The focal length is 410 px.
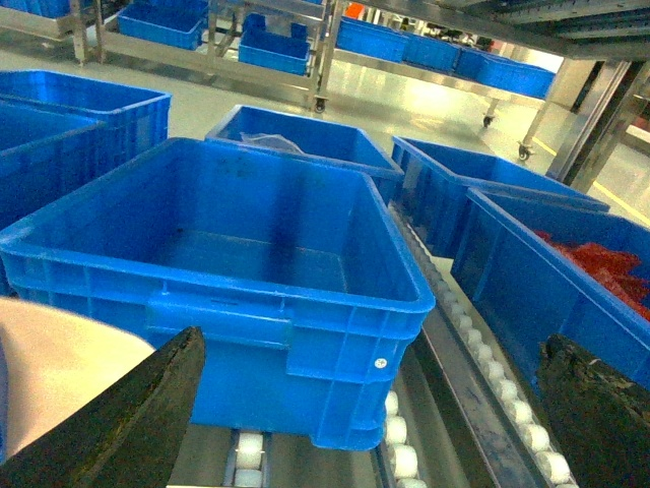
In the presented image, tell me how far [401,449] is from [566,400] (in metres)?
0.346

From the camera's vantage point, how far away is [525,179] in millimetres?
1006

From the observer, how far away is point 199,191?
67.7 centimetres

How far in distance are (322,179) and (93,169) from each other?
36.6 centimetres

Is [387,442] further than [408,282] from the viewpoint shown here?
Yes

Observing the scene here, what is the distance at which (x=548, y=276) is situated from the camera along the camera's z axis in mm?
509

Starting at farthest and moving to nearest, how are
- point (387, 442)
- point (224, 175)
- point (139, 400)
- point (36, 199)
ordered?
point (224, 175) → point (36, 199) → point (387, 442) → point (139, 400)

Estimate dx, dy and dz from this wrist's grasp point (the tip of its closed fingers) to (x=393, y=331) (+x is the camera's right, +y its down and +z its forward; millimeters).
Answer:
(39, 38, 212)

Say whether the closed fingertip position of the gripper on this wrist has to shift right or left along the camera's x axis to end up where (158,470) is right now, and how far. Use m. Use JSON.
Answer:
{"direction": "left", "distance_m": 0.043}

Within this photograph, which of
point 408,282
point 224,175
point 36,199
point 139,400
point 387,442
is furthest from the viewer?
point 224,175

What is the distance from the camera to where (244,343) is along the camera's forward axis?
29.4 centimetres

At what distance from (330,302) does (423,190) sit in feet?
2.238

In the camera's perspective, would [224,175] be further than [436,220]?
No

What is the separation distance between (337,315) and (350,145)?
2.806 feet

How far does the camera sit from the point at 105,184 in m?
0.413

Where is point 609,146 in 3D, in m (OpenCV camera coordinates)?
(0.689, -0.261, 1.000)

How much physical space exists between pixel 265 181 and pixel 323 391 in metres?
0.428

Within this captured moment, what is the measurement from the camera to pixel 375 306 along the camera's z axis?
0.296 m

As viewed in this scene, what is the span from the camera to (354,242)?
0.636 metres

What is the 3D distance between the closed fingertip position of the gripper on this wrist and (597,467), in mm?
52

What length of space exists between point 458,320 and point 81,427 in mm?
639

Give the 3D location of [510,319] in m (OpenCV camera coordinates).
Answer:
(0.259, 0.097, 0.589)

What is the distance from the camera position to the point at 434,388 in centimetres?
49.9

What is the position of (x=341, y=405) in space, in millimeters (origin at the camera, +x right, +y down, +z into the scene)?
(9, 130, 347)

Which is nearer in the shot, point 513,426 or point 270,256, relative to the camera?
point 513,426

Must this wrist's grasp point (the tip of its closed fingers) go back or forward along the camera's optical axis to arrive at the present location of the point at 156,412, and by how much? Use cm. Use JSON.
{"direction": "back", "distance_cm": 2.7}

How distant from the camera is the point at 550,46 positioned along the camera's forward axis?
101.0 cm
